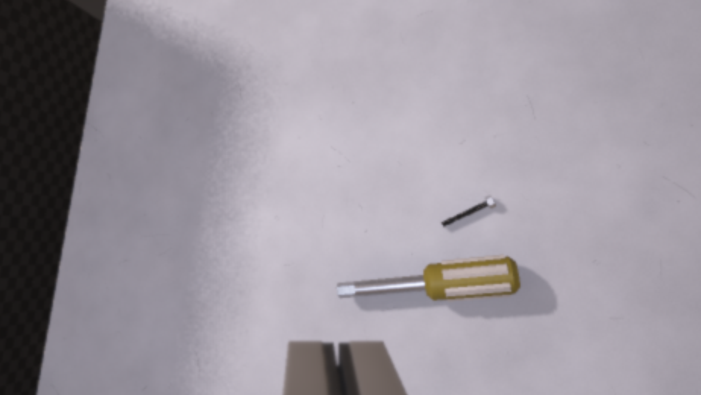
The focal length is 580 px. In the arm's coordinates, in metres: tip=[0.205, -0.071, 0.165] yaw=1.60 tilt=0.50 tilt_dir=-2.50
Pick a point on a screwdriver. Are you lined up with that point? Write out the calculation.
Screwdriver: pixel (446, 280)
Where the gripper would land: (420, 297)
Error right in the picture ≈ 0.014 m
Error up in the picture ≈ 0.010 m
Picture right, in the arm's axes = (cos(yaw), sin(yaw)) = (cos(1.60), sin(1.60)) = (-0.029, 1.000)
Picture up, in the arm's axes = (-sin(yaw), cos(yaw)) = (-1.000, -0.029)
Move = error right × picture right + error up × picture up = 0.014 × (-0.029, 1.000) + 0.010 × (-1.000, -0.029) = (-0.010, 0.014) m
Target = tip + move = (0.205, -0.071) + (-0.010, 0.014) = (0.195, -0.057) m
Length of the move = √((-0.010)² + 0.014²) = 0.017 m
Lined up (within 0.02 m)? 0.017 < 0.02, so yes
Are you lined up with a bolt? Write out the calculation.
Bolt: pixel (471, 210)
Where the gripper would land: (420, 297)
Error right in the picture ≈ 0.028 m
Error up in the picture ≈ 0.046 m
Picture right, in the arm's axes = (cos(yaw), sin(yaw)) = (cos(1.60), sin(1.60)) = (-0.029, 1.000)
Picture up, in the arm's axes = (-sin(yaw), cos(yaw)) = (-1.000, -0.029)
Move = error right × picture right + error up × picture up = 0.028 × (-0.029, 1.000) + 0.046 × (-1.000, -0.029) = (-0.047, 0.027) m
Target = tip + move = (0.205, -0.071) + (-0.047, 0.027) = (0.158, -0.044) m
Length of the move = √((-0.047)² + 0.027²) = 0.054 m
Lined up (within 0.02 m)? 0.054 ≥ 0.02, so no
